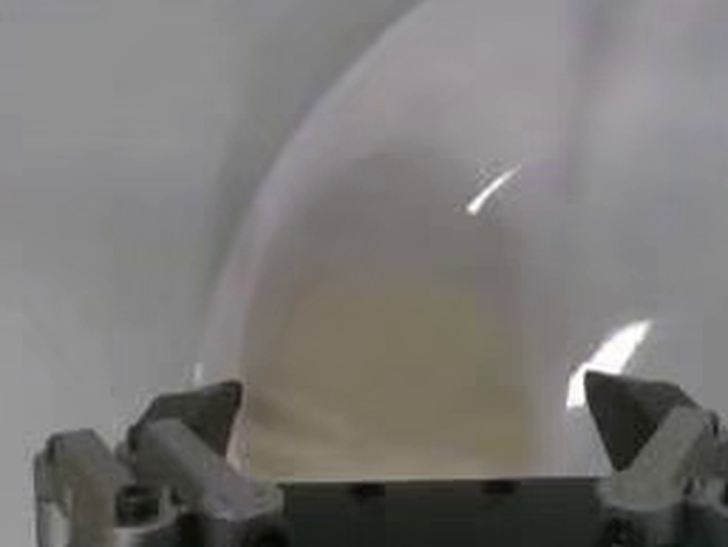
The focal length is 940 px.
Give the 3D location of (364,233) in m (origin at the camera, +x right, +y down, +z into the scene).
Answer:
(0.000, -0.011, 0.262)

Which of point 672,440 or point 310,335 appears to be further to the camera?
point 310,335

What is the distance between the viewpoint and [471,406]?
273 millimetres

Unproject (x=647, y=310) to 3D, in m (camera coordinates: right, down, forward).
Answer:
(0.081, 0.010, 0.267)

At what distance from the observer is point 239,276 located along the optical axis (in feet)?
0.851

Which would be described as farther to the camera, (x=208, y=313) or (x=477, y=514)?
(x=208, y=313)

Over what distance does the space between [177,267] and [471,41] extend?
114 mm

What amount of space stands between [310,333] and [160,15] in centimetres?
11.1

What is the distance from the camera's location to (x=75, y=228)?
0.968 ft

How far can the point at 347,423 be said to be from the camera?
0.890ft

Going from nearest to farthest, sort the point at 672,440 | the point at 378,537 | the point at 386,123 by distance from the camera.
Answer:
the point at 378,537, the point at 672,440, the point at 386,123

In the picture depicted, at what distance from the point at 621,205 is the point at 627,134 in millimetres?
20

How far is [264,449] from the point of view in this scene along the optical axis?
268 mm

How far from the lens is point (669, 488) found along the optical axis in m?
0.158

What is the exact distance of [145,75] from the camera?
0.950 feet

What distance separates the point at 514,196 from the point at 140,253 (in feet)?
0.383

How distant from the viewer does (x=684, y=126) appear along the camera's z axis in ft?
0.849

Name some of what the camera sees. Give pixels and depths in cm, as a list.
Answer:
- cream baozi [386,299]: 26.7 cm
